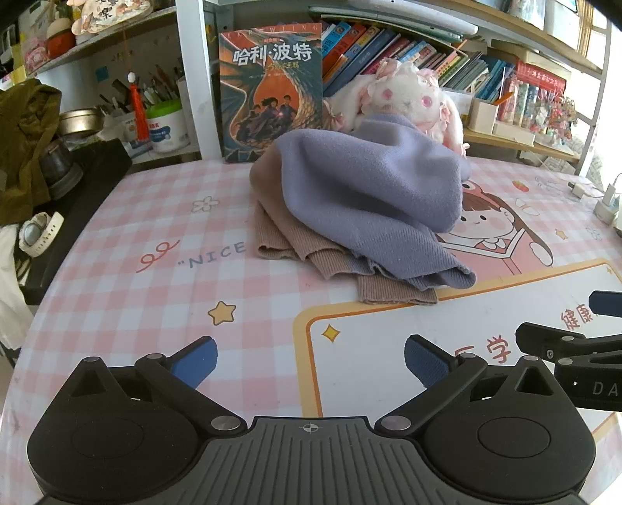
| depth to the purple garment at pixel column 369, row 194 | 25.9 cm |
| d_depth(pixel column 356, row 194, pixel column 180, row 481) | 23.1 cm |
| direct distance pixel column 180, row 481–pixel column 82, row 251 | 40.8 cm |
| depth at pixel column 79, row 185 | 35.3 cm |
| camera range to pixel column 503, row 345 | 21.3 cm |
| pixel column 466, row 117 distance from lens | 50.3 cm |
